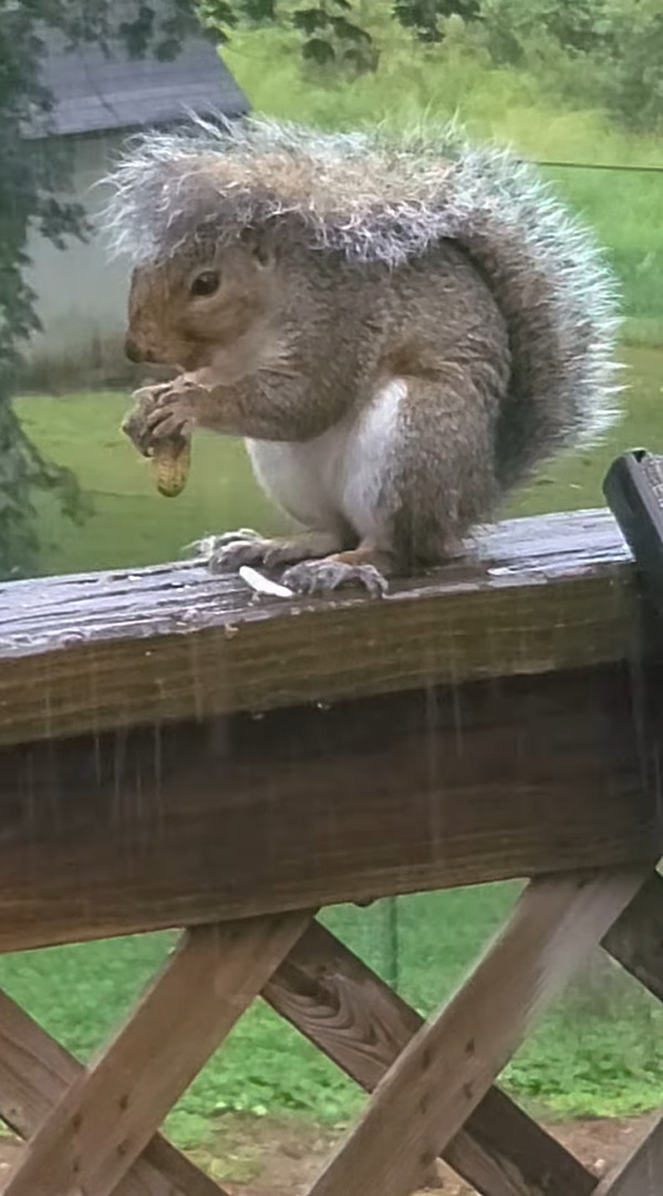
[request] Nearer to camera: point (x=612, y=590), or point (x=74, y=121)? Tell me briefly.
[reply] Point (x=612, y=590) is the nearer one.
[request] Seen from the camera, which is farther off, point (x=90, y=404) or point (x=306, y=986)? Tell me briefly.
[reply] Point (x=90, y=404) is further away.
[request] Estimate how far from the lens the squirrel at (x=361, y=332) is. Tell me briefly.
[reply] Its depth is about 1.018 m.
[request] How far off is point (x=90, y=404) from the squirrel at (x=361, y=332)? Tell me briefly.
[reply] roughly 0.169 m
